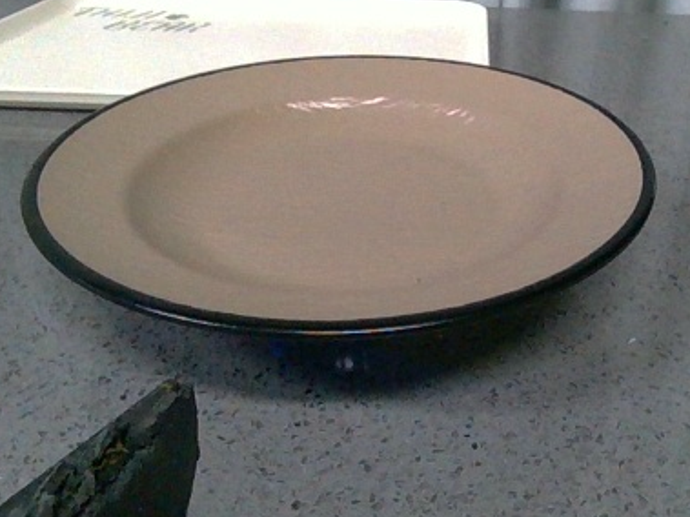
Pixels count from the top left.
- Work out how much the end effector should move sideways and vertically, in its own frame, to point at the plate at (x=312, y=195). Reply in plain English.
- The gripper should go 5.2 cm left and 6.7 cm down.
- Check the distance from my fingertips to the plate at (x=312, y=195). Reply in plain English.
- I'd put it at 21.7 cm.
